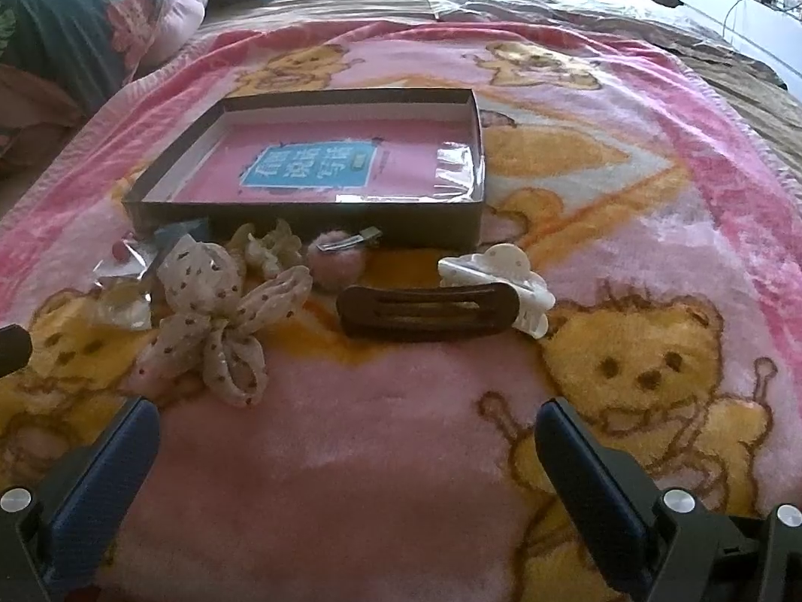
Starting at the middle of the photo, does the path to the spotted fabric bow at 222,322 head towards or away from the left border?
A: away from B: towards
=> B
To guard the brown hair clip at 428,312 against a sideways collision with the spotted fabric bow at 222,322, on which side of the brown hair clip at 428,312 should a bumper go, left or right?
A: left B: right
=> A
